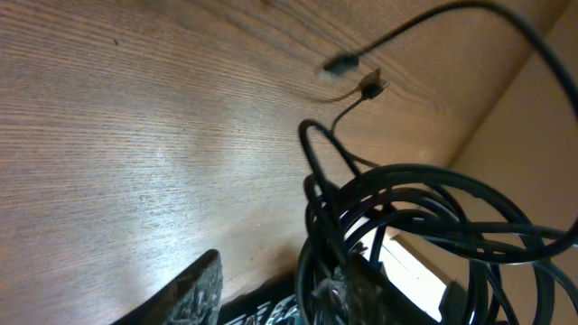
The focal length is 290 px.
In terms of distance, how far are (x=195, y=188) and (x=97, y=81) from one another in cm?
10.5

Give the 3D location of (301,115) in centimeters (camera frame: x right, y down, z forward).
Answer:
(1.0, -4.2, 25.9)

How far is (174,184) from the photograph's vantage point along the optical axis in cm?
21.0

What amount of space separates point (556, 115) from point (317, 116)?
0.754 metres

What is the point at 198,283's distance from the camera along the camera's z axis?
0.229 ft

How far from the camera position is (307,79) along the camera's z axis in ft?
0.783

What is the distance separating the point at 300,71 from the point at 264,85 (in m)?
0.035

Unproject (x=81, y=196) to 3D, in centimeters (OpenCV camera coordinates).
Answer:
(-12.1, 1.9, 17.0)

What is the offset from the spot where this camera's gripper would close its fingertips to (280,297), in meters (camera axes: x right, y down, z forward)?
(-0.013, 0.167, 0.342)

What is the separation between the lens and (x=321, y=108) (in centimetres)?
27.4

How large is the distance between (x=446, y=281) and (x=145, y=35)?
3.203ft

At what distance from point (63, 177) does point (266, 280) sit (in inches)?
12.74

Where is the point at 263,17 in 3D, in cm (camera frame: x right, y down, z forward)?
(-1.6, -9.0, 18.1)

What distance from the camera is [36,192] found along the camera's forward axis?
15.2 cm

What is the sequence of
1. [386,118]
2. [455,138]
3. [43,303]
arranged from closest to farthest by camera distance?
[43,303], [386,118], [455,138]

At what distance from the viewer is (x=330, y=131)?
30.5 centimetres

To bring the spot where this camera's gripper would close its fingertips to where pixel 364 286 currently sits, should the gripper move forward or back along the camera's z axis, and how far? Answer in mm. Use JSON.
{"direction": "back", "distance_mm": 20}

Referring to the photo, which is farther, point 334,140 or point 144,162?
point 334,140

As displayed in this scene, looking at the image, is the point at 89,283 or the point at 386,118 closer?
the point at 89,283

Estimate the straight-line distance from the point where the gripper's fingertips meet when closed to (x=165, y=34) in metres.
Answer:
0.130

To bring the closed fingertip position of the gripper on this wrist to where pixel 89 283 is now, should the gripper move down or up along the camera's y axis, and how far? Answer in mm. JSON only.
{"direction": "down", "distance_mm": 54}

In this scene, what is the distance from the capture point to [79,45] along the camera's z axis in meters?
0.129

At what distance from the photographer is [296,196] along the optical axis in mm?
338

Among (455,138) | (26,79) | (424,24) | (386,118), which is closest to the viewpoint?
(26,79)

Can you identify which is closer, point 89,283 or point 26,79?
point 26,79

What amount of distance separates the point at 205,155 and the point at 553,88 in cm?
87.0

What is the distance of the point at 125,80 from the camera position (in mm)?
150
